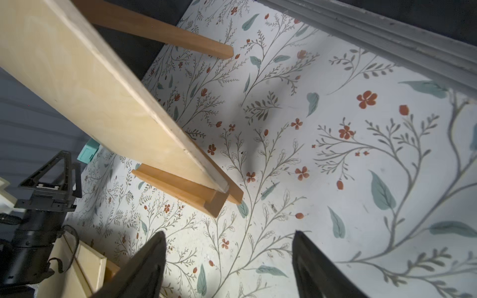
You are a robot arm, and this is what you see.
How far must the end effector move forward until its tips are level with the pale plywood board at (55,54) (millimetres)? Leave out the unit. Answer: 51
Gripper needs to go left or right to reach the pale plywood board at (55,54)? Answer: left
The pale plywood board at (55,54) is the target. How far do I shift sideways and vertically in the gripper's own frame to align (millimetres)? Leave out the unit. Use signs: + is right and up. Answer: -108, 89
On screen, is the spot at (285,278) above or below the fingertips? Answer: below
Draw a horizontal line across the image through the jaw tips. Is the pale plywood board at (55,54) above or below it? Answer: above
